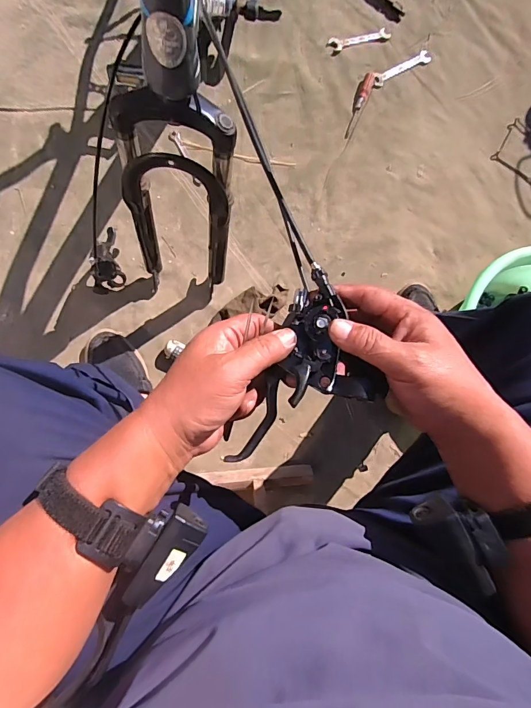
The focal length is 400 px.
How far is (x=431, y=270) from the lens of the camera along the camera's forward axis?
869 millimetres

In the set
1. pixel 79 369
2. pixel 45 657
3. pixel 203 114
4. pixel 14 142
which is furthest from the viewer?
pixel 14 142

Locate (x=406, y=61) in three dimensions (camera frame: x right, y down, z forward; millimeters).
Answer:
(309, -642, 875)

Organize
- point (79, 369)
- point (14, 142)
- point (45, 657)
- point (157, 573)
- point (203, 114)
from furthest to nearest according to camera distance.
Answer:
point (14, 142) → point (79, 369) → point (203, 114) → point (157, 573) → point (45, 657)

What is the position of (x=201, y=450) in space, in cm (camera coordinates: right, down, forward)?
(-5.0, 7.5, 31.0)

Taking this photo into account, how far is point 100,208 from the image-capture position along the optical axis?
753 millimetres

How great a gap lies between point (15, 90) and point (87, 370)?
567 mm

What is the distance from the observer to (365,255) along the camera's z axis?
85.4 centimetres

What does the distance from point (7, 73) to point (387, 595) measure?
1.00 meters

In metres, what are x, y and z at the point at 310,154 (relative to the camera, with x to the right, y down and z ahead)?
(0.096, -0.423, 0.846)

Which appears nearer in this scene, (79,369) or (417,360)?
(417,360)

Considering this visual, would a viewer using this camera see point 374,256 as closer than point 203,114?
No

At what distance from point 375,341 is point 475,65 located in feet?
3.22

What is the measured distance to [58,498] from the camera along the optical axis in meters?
0.26

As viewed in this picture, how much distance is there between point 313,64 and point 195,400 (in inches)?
34.01

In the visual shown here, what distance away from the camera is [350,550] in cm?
30.9

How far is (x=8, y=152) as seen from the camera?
0.73 m

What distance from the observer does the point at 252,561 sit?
30.5cm

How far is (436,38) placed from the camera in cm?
89.0

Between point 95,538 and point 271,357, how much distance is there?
0.541ft

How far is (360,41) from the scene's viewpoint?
85.2 centimetres

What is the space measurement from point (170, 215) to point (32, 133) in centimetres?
28.4

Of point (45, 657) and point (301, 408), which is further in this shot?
point (301, 408)
